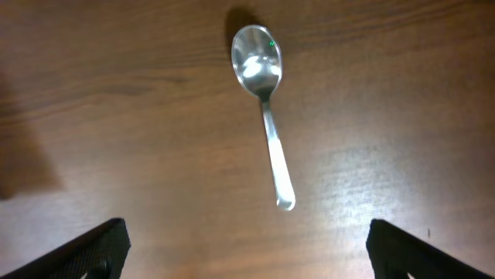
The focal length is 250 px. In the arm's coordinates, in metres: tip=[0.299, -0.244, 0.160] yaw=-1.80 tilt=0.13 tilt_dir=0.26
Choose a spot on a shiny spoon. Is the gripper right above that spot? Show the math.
Shiny spoon: pixel (257, 55)
Going straight down, the gripper lands at: (256, 123)
Gap right in the image ≈ 0.001 m
Gap up in the image ≈ 0.064 m
Image right, in the arm's axes = (cos(yaw), sin(yaw)) = (cos(-1.80), sin(-1.80)) = (-0.227, -0.974)
Image up, in the arm's axes = (-sin(yaw), cos(yaw)) = (0.974, -0.227)
Move = gap right × image right + gap up × image up = 0.001 × (-0.227, -0.974) + 0.064 × (0.974, -0.227) = (0.062, -0.016) m
Goal = tip + move = (0.299, -0.244) + (0.062, -0.016) = (0.361, -0.260) m
Distance to move = √(0.062² + (-0.016)²) = 0.064 m
Lined up (within 0.02 m)? 0.064 ≥ 0.02, so no
